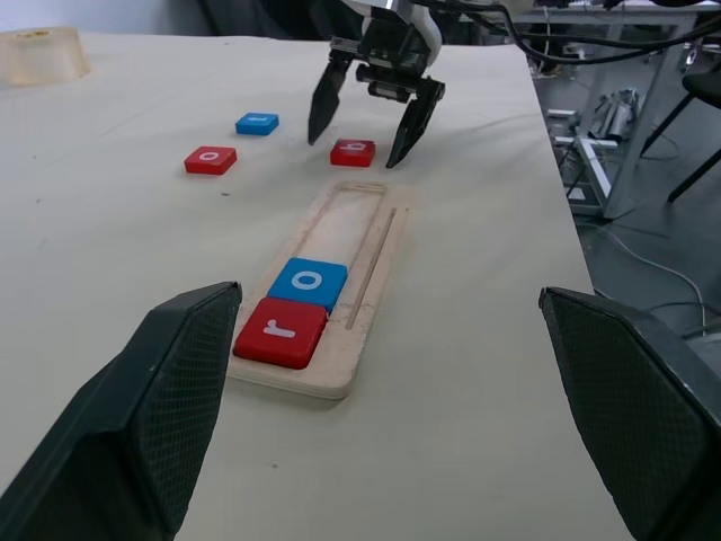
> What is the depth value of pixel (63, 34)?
Close to 52.0 centimetres.
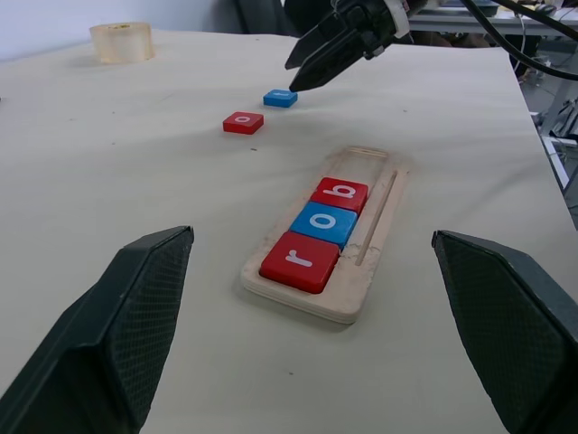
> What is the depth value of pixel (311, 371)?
Close to 14.1 centimetres.
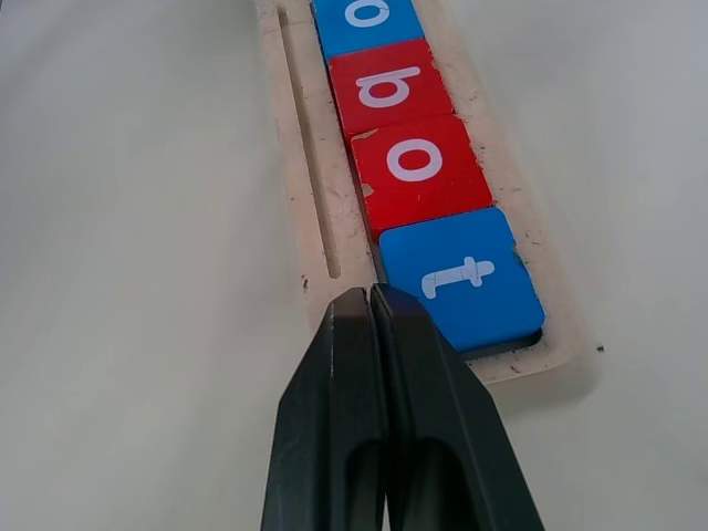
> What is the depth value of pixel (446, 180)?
Close to 11.4 centimetres.
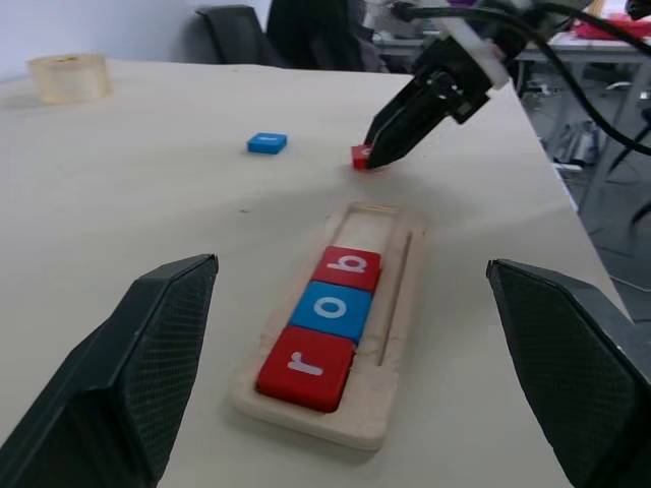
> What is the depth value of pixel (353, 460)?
Close to 13.6 centimetres.
